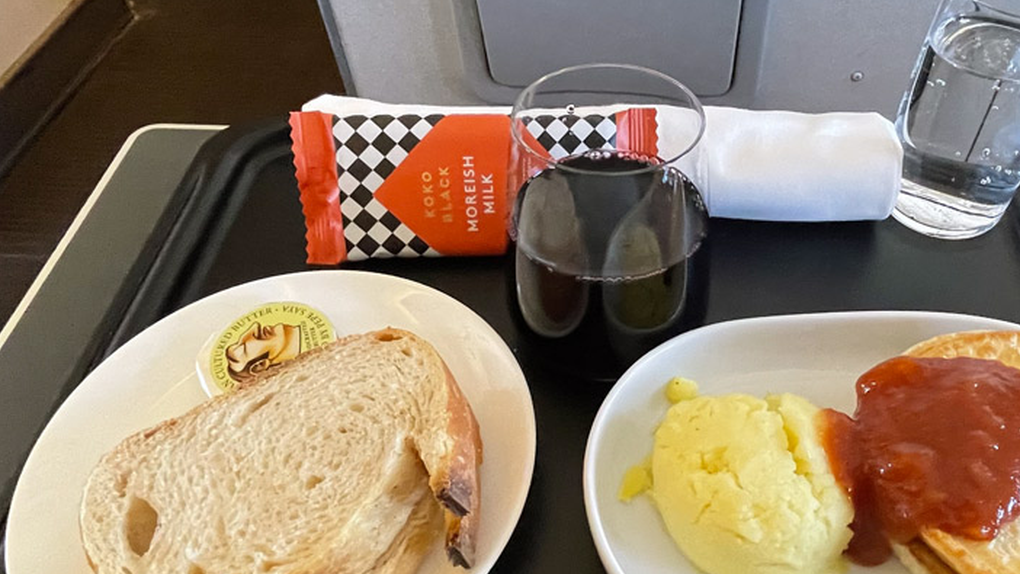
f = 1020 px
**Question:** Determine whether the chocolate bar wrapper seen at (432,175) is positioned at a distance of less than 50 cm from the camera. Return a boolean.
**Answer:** True

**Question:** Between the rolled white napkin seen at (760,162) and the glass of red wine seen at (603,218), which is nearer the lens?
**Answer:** The nearer one is the glass of red wine.

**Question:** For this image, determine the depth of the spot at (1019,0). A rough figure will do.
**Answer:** Around 43 cm.

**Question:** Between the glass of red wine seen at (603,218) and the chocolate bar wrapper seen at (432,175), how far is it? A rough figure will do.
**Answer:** roughly 9 cm

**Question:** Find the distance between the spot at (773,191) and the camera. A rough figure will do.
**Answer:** Close to 41 cm.

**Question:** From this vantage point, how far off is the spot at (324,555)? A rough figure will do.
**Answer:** Estimated at 28 cm.

